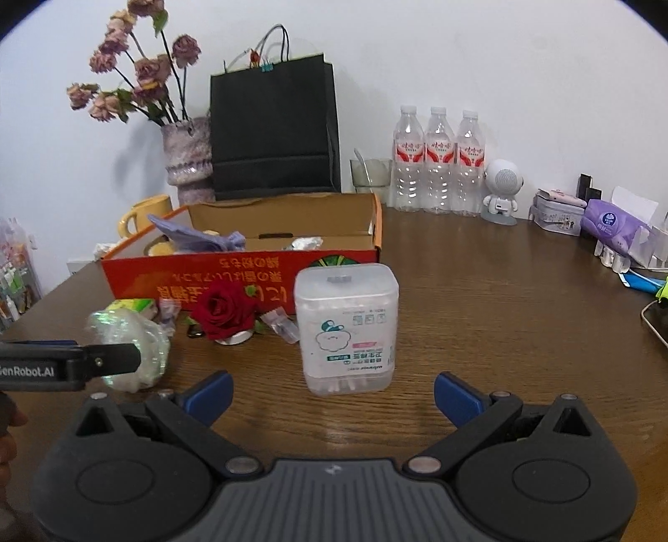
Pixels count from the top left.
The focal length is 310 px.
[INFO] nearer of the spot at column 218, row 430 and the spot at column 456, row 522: the spot at column 456, row 522
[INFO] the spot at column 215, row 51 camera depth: 52.3 cm
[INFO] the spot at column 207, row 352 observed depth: 26.2 cm
